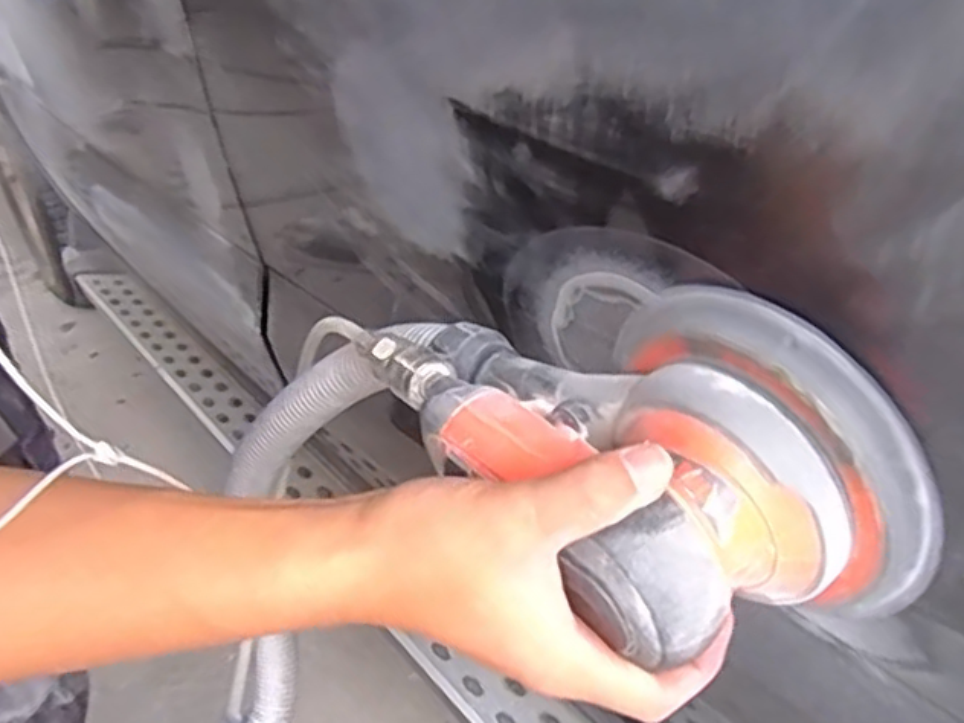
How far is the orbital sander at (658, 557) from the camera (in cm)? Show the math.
Edge pixels: (386, 329), (937, 568)
Real span: about 24.1 cm
Apparent span = sqrt((937 - 386)^2 + (568 - 329)^2) = 601 px
Focal length: about 860 px
Depth = focal length * real span / apparent span = 860 * 24.1 / 601 = 34.5 cm
